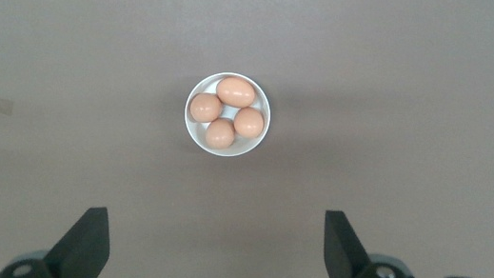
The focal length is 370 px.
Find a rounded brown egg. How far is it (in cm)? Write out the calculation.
Pixel: (207, 107)
Edge pixels: (189, 108), (222, 108)
Span in the image = 222 - 189 = 33 px
Real span ≈ 4.6 cm
Depth = focal length * real span / span in the image = 370 * 4.6 / 33 = 51.6 cm
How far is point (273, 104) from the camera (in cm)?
56.0
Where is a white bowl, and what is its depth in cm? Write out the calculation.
Pixel: (243, 145)
Edge pixels: (185, 114), (269, 114)
Span in the image = 269 - 185 = 84 px
Real span ≈ 12.1 cm
Depth = focal length * real span / span in the image = 370 * 12.1 / 84 = 53.3 cm
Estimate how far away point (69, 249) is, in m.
0.117
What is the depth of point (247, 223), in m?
0.586
